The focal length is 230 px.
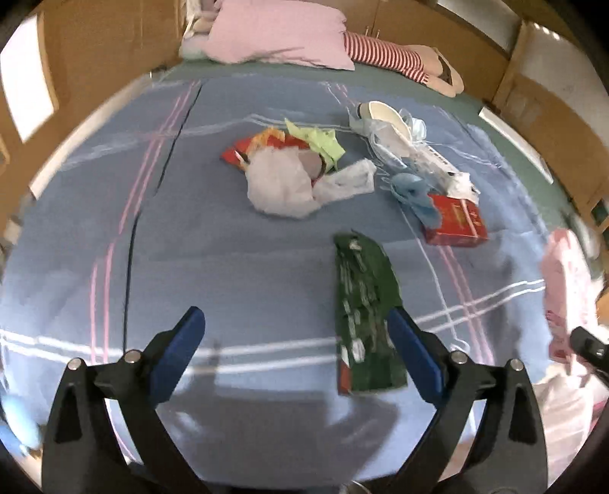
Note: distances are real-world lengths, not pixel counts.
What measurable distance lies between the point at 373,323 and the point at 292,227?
4.38 inches

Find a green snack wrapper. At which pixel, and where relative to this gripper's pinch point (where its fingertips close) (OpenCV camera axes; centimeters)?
(365,315), offset (5.3, 1.8, 3.4)

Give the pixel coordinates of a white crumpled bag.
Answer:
(281, 186)

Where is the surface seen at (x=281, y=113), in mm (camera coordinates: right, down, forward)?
(-22, -217, 342)

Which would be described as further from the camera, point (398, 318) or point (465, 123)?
point (465, 123)

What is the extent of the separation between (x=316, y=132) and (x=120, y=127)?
0.375m

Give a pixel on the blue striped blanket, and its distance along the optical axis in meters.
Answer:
[228,247], 0.197 meters

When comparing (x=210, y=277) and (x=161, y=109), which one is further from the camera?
(x=161, y=109)

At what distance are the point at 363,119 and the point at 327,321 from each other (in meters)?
0.243

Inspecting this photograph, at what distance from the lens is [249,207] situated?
0.733 feet

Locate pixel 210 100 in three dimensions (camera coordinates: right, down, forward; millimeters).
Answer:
(-159, -274, 360)

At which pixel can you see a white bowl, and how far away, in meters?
(384, 114), 0.245 meters

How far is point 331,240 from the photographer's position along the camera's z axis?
0.700ft

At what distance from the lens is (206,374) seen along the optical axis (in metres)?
0.139

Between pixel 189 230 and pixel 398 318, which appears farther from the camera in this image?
pixel 189 230

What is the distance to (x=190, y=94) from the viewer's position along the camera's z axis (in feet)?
1.237

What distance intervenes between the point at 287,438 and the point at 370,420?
6.3 cm

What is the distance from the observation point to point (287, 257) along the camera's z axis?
0.651 feet

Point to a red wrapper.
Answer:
(243,147)

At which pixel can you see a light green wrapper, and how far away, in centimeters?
(320,141), 21.7 centimeters

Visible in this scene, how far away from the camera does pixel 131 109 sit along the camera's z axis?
345 mm

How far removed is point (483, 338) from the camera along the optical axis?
0.553ft

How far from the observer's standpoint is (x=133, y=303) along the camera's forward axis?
15.7cm
